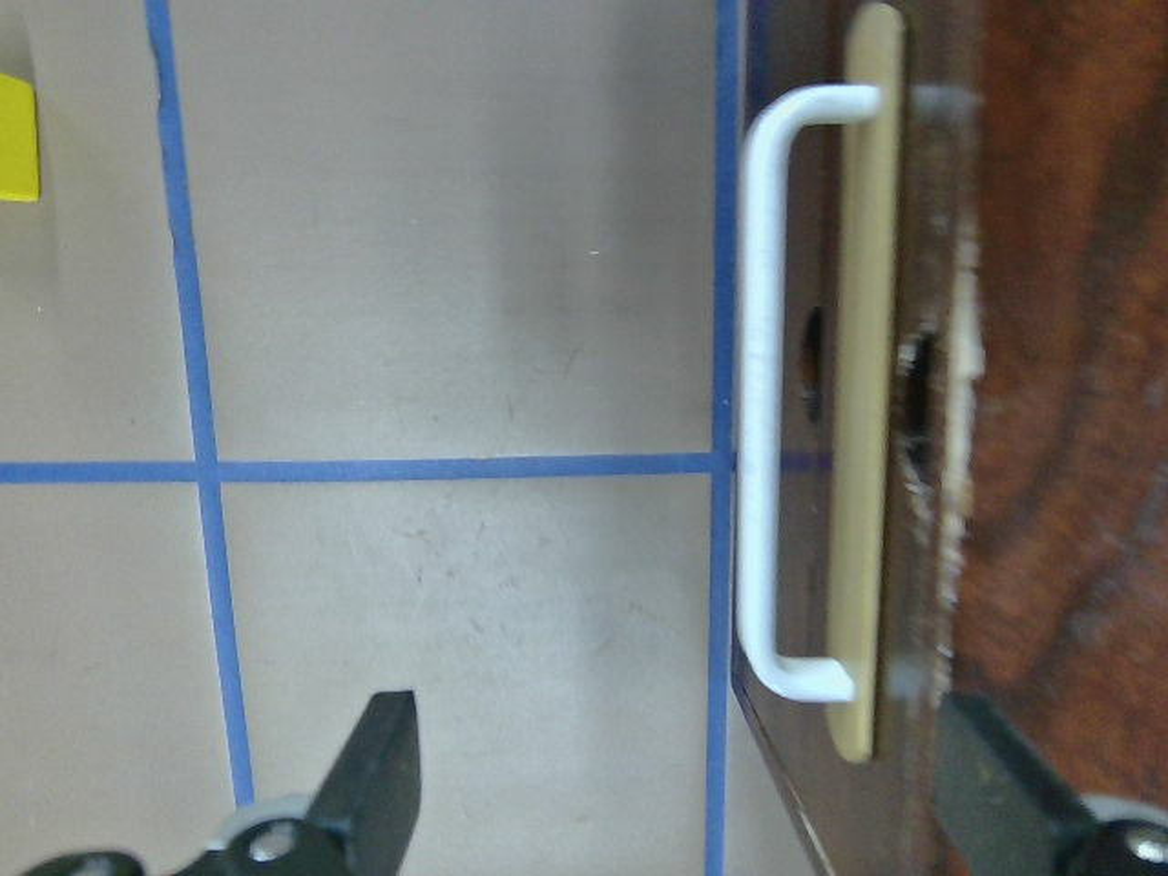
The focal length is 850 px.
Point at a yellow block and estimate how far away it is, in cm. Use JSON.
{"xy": [19, 101], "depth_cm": 34.5}
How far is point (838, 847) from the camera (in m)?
0.273
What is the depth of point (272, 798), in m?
0.409
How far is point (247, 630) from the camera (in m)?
0.407
